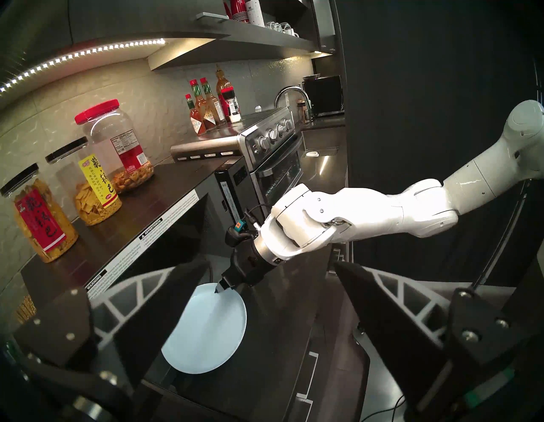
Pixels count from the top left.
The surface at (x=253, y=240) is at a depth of 0.376 m.
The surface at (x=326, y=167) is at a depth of 1.100 m.
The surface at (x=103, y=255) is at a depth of 0.289 m.
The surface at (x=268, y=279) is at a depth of 0.567 m.
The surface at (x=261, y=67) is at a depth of 1.411 m.
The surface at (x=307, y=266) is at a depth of 0.577 m.
